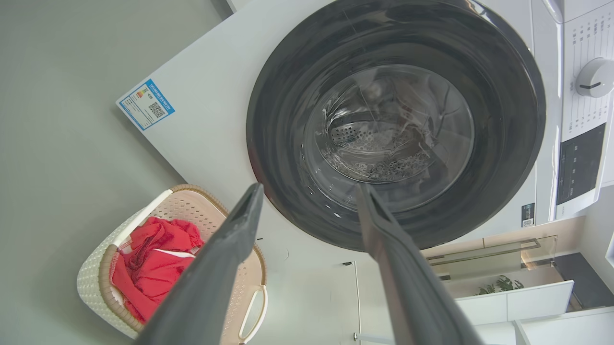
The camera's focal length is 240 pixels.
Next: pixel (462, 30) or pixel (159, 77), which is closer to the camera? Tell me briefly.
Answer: I'd say pixel (462, 30).
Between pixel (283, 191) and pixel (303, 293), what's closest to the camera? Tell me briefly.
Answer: Pixel (283, 191).
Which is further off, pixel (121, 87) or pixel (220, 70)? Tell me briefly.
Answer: Pixel (121, 87), I'd say.
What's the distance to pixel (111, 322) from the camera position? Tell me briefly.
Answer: The depth is 341 mm.
